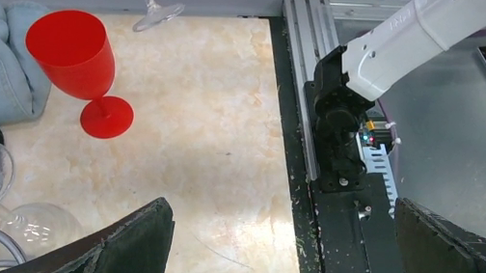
400 millimetres forward along the gripper axis — would that still leave it short of the red goblet near [67, 42]? Write 1 for yes and 0 for no.
0
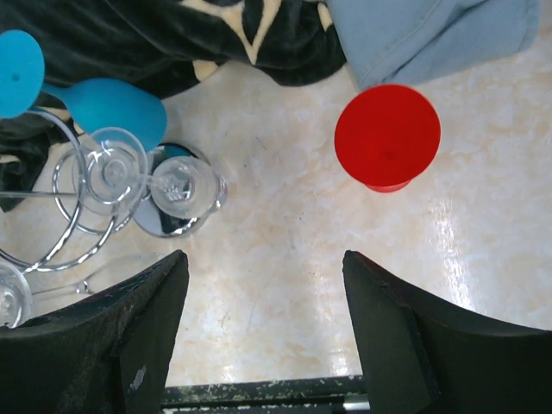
600 millimetres forward along the gripper axis — would that still leave it short of the blue-grey cloth near [410, 42]? Write 1 for yes and 0 for no.
0
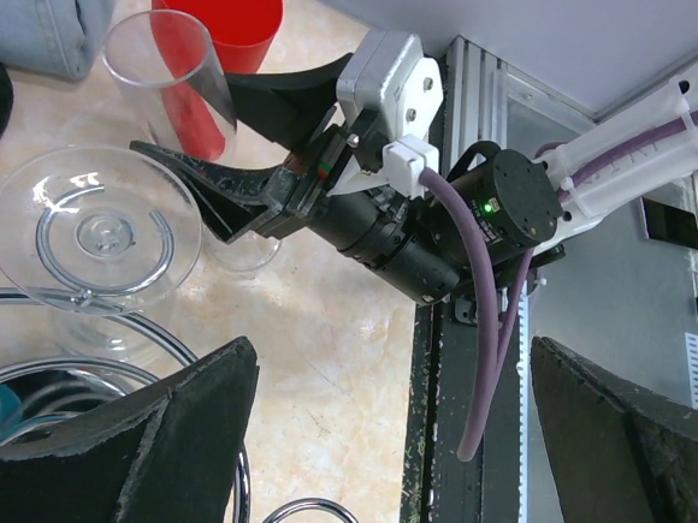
500 millimetres forward along the gripper axis — would that still leave it short of the blue-grey cloth near [49, 36]? Write 1 for yes and 0 for no.
0
